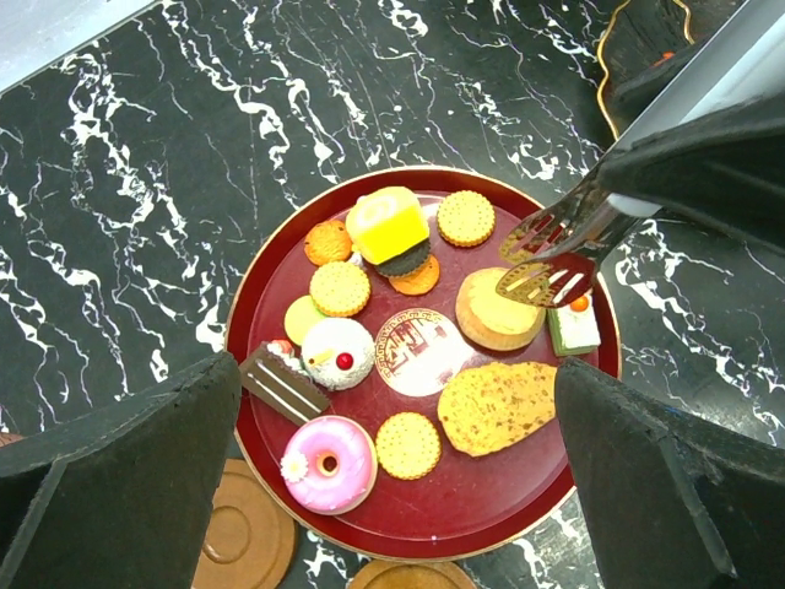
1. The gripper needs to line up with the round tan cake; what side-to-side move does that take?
Right by 69 millimetres
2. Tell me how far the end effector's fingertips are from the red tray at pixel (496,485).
278 millimetres
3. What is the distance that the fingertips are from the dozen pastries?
266 millimetres
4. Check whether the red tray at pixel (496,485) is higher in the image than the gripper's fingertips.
No
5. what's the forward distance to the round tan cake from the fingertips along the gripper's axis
157 millimetres
